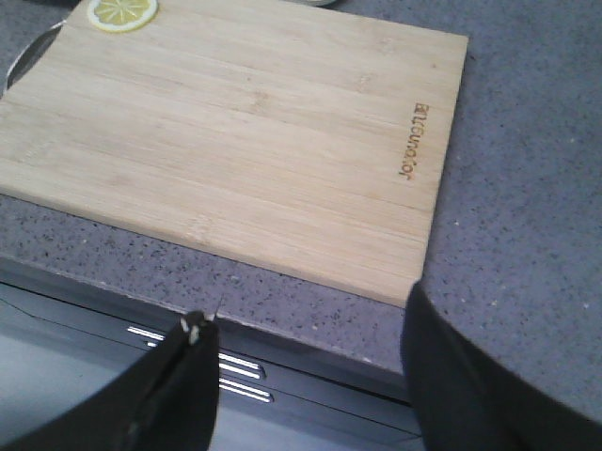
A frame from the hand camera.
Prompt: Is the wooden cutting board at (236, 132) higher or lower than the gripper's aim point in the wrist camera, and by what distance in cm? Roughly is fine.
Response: 1 centimeter up

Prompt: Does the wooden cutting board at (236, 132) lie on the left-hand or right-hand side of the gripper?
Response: left

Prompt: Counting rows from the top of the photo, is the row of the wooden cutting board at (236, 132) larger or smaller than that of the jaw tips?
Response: smaller

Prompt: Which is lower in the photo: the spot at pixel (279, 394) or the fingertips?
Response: the spot at pixel (279, 394)

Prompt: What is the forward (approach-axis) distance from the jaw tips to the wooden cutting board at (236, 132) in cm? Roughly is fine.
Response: 24 centimeters

